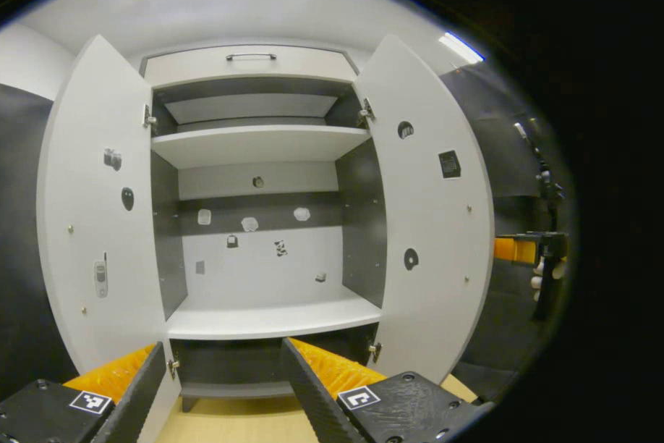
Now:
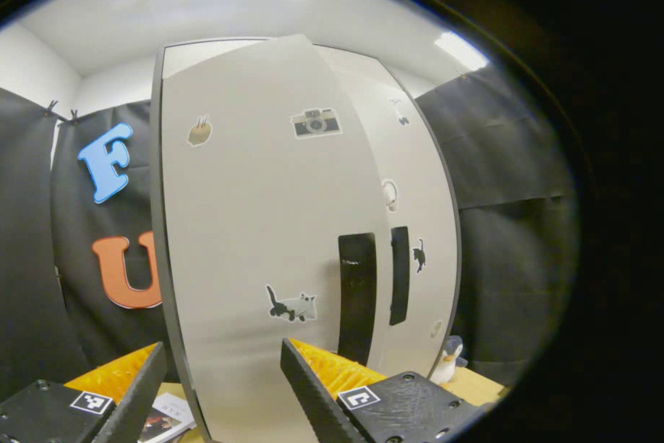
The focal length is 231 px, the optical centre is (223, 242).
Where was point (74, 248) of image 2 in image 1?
hidden
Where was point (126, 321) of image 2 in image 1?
hidden
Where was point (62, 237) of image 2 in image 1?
hidden
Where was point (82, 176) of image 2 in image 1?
hidden
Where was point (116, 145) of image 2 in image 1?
hidden
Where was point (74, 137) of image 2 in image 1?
hidden
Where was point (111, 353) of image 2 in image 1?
hidden
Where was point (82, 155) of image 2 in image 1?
hidden
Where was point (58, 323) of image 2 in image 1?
hidden
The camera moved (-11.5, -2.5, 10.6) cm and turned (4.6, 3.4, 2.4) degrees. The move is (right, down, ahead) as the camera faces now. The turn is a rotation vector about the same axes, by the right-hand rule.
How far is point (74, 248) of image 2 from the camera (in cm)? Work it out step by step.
Match in image 1: hidden, so can't triangulate
Depth by eye ≈ 83.0 cm
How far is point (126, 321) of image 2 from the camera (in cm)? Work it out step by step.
Match in image 1: hidden, so can't triangulate
Depth by eye ≈ 85.7 cm
